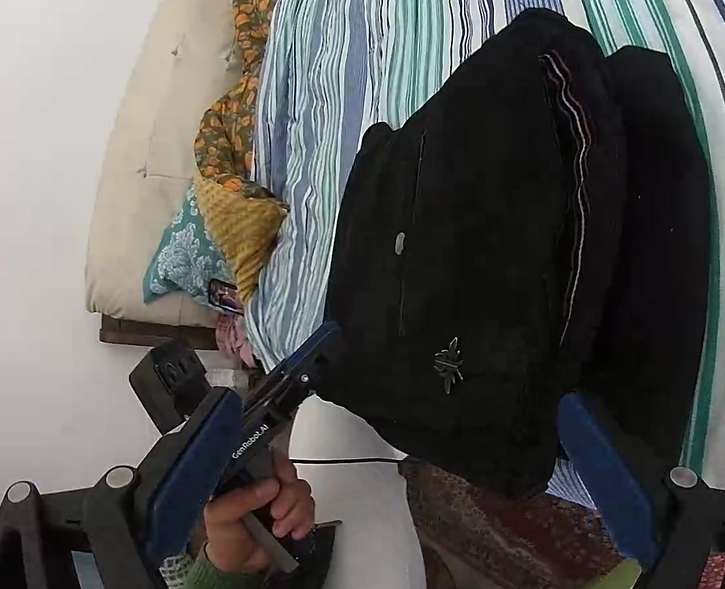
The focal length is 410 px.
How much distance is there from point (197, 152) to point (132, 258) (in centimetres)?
40.8

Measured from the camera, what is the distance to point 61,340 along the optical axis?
3.618ft

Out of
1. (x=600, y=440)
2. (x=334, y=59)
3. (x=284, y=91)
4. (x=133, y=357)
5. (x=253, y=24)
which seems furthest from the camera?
(x=133, y=357)

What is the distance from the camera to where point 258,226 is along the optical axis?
0.785m

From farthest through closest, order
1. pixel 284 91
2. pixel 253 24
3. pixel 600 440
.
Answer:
pixel 253 24
pixel 284 91
pixel 600 440

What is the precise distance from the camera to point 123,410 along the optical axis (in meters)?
1.201

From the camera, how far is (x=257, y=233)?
2.619ft

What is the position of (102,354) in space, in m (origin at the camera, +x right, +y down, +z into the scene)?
(-0.893, 0.210, 1.177)

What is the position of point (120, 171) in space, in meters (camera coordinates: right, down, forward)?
(-0.754, -0.366, 1.055)

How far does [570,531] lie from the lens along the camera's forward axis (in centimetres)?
61.5

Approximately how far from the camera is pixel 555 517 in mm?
656

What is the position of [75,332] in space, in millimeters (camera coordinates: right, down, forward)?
(-974, 137, 1125)

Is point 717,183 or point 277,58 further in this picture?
point 277,58

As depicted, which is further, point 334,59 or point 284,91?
point 284,91

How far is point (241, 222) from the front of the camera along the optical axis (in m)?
0.792

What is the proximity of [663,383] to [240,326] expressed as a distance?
1055 millimetres

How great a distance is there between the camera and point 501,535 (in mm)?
782

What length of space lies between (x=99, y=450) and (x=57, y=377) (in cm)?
29.9

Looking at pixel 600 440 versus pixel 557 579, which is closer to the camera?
pixel 600 440

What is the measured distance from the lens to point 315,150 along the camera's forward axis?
0.631 m

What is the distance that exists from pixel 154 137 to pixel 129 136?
92 millimetres

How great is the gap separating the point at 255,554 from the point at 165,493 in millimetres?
255

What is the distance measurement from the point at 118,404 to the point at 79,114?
1.006 m
